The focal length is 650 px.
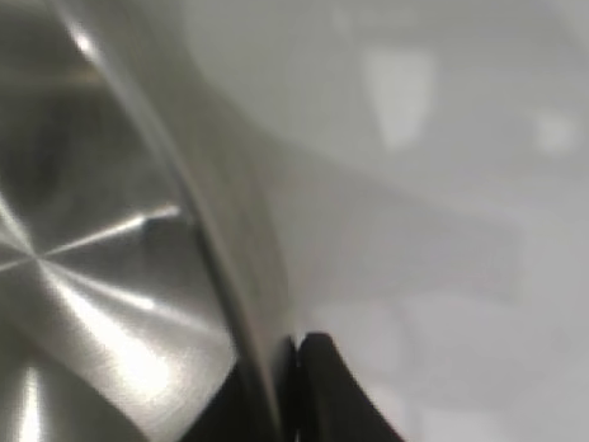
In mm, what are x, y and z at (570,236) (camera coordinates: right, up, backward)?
(76, -4, -181)

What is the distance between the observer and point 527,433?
0.198 metres

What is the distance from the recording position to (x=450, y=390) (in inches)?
8.00

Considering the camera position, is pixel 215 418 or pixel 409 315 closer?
pixel 215 418

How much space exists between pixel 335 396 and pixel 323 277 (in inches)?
4.43

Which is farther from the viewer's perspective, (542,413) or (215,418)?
(542,413)

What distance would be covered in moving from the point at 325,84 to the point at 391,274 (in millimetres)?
61

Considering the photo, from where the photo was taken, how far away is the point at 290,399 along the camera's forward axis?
3.99 inches

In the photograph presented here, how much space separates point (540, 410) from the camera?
0.640 ft

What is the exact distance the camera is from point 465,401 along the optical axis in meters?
0.202

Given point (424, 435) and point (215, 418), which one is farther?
point (424, 435)

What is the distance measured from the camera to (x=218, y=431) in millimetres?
86

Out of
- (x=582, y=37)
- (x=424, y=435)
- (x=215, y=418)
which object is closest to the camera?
(x=215, y=418)

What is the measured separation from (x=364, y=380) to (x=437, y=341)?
2.8cm

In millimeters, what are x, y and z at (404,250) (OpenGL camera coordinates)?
(33, -9, -198)

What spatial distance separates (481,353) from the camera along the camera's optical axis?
0.646ft

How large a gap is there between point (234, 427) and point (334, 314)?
124mm

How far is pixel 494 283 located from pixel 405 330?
3.1 cm

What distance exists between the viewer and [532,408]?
0.642ft

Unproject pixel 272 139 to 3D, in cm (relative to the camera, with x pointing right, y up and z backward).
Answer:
(-0.7, 2.5, -19.9)

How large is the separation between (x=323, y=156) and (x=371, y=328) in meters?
0.057

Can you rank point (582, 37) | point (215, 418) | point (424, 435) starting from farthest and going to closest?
1. point (424, 435)
2. point (582, 37)
3. point (215, 418)

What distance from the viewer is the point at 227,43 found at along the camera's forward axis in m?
0.193
